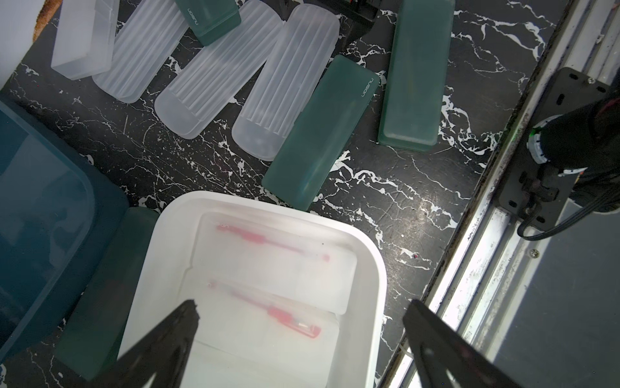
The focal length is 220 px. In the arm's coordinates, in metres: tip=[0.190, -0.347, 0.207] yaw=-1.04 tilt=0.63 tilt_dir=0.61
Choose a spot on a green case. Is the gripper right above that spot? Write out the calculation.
Green case: at (328, 119)
Spot straight below the gripper: (311, 257)
Gap right in the picture ≈ 0.024 m
Gap up in the picture ≈ 0.164 m
Picture right, in the arm's axes = (cos(yaw), sin(yaw)) = (cos(-1.04), sin(-1.04)) = (0.506, -0.862)
Picture up, in the arm's axes = (-sin(yaw), cos(yaw)) = (0.862, 0.506)
Move = gap right × picture right + gap up × picture up = 0.024 × (0.506, -0.862) + 0.164 × (0.862, 0.506) = (0.154, 0.062) m
Target = tip + move = (0.190, -0.347) + (0.154, 0.062) = (0.344, -0.285) m
Distance to move = √(0.154² + 0.062²) = 0.166 m
Lined up (within 0.02 m)? 0.166 ≥ 0.02, so no
